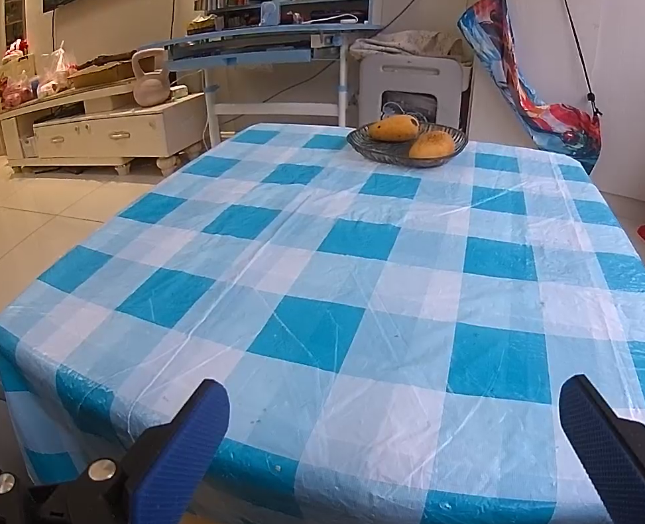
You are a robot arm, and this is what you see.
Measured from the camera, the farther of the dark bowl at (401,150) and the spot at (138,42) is the spot at (138,42).
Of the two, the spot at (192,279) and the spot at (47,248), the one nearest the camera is the spot at (192,279).
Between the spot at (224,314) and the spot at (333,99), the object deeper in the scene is the spot at (333,99).
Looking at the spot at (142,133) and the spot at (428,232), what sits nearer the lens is the spot at (428,232).
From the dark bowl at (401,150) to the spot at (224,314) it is 324 millimeters.
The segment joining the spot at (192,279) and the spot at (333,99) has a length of 1450 millimeters.
